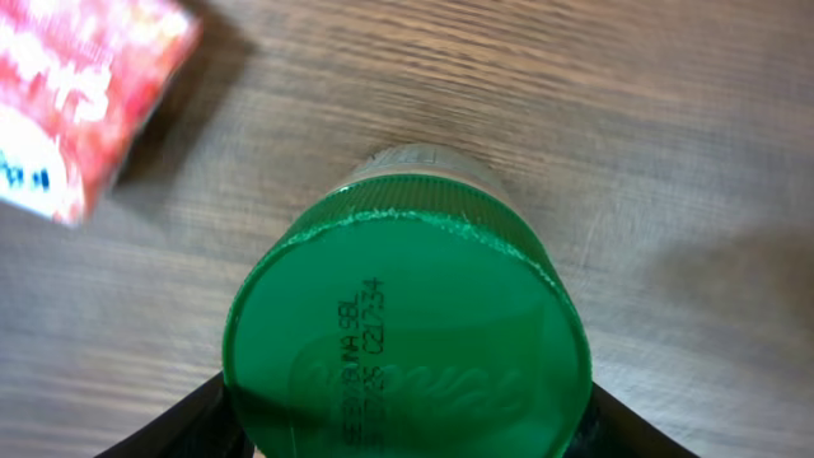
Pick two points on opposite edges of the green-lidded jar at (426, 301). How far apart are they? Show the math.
Actual size ≈ 5.5 cm
Endpoints: (235, 301), (569, 301)
Size in the image = 569 - 235 = 334 px
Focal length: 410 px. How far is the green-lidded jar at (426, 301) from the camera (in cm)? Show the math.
Distance from the camera = focal length · actual size / size in the image = 410 · 5.5 / 334 = 6.8 cm
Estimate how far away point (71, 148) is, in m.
0.116
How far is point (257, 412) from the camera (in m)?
0.075
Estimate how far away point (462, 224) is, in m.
0.064
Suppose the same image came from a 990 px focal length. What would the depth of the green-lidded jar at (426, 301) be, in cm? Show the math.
Distance from the camera = focal length · actual size / size in the image = 990 · 5.5 / 334 = 16.3 cm
